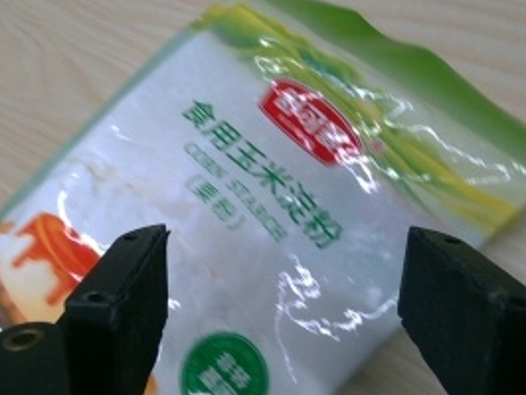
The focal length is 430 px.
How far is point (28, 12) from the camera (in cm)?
23.7
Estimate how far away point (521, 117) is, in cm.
15.9
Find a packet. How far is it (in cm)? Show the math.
Location: (297, 139)
Endpoints: (126, 86), (349, 373)
Span in pixels = sqrt((349 - 126)^2 + (373 - 86)^2) = 363 px
Physical span ≈ 12.4 cm
Depth = focal length * physical span / span in pixels = 430 * 12.4 / 363 = 14.7 cm
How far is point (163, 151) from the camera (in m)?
0.15
